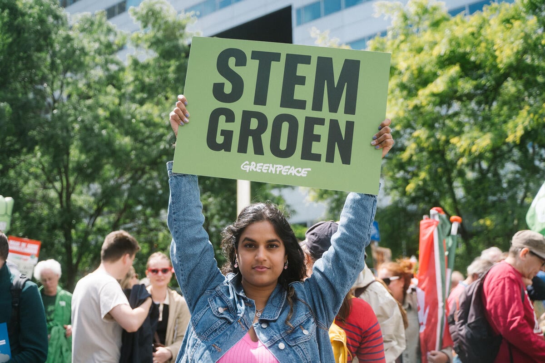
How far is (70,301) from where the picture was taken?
6551mm

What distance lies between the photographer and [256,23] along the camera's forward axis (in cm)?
672

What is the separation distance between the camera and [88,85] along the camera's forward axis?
16.5 metres

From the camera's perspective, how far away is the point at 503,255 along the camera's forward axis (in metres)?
6.18

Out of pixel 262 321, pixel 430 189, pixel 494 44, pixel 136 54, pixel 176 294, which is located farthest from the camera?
pixel 136 54

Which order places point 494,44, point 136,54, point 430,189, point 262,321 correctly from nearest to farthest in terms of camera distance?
point 262,321
point 494,44
point 430,189
point 136,54

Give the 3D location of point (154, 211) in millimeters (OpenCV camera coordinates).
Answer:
(-3399, 855, 15648)

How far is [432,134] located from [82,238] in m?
10.3

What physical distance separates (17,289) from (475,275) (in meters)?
4.84

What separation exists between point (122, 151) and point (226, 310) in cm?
1370

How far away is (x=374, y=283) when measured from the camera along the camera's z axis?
11.9 feet

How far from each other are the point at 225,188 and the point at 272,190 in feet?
7.34

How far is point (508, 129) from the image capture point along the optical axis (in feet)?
38.4

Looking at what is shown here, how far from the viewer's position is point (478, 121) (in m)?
12.8

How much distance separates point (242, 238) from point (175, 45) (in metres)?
15.6

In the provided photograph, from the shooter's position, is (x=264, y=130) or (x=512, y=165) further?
(x=512, y=165)

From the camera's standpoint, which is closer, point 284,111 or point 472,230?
point 284,111

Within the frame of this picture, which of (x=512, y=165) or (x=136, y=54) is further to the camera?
(x=136, y=54)

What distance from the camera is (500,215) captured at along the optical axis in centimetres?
1327

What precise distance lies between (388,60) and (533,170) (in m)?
12.8

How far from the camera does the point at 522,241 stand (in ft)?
13.6

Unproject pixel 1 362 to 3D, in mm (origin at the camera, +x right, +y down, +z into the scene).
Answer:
(-1445, 965, 2904)

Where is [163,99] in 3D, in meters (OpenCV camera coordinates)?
(-3.41, -2.56, 17.00)
